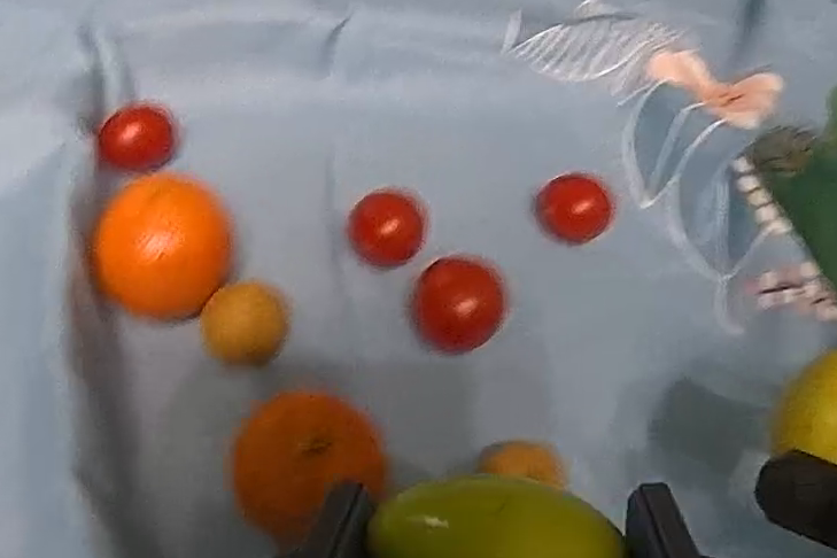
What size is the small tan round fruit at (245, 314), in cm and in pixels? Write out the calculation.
Physical size ≈ 2.5 cm
Edge pixels: (245, 281), (245, 367)
Size in the image = 367 - 281 = 86 px
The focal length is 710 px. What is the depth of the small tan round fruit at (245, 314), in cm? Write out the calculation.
Distance from the camera = focal length * physical size / size in the image = 710 * 2.5 / 86 = 20.6 cm
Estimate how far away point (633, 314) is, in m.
0.28
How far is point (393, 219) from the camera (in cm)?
23.7
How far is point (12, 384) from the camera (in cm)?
16.4
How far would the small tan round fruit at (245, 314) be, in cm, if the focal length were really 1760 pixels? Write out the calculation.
Distance from the camera = focal length * physical size / size in the image = 1760 * 2.5 / 86 = 51.2 cm
